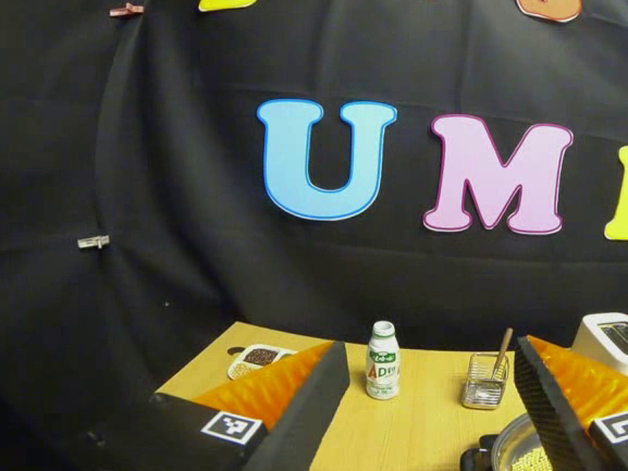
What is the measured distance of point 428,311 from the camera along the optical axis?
84.5 cm

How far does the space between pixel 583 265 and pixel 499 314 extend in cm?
27.3

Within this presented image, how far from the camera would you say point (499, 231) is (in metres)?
0.749

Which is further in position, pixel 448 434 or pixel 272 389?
pixel 448 434

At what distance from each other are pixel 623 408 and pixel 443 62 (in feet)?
2.797

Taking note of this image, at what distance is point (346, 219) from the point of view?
84.3cm

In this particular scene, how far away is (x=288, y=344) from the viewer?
0.865m

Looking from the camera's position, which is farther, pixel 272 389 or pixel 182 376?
pixel 182 376

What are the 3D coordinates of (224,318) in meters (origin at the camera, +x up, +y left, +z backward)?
(-0.278, 0.277, -0.996)

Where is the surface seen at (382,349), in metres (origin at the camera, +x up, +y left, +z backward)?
(-0.237, -0.110, -0.596)

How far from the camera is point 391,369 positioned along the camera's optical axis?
1.989ft

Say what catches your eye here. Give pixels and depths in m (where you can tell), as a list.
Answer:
- stick (505,344): 0.584 m
- white toaster (625,343): 0.427 m
- sectioned dish (259,358): 0.767 m
- wooden table (405,460)
- small white bottle (383,360): 0.599 m

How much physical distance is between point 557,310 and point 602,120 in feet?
1.966

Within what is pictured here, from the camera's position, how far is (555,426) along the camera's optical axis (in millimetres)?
69

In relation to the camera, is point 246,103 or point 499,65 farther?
point 246,103

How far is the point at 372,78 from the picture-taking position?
747mm

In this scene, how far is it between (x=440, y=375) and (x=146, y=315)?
831 mm

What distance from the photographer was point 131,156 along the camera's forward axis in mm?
916
